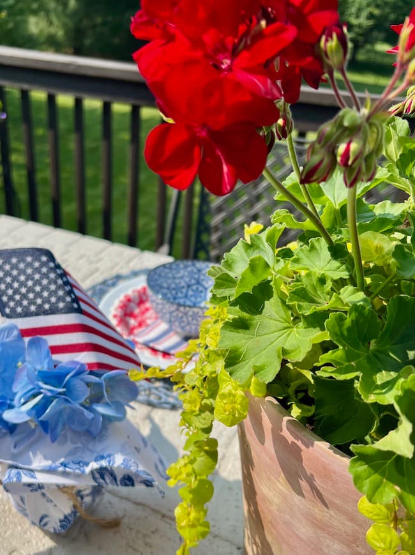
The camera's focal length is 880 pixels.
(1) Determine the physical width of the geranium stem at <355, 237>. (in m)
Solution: 0.006
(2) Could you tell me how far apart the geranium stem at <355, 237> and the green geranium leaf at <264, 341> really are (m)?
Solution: 0.115
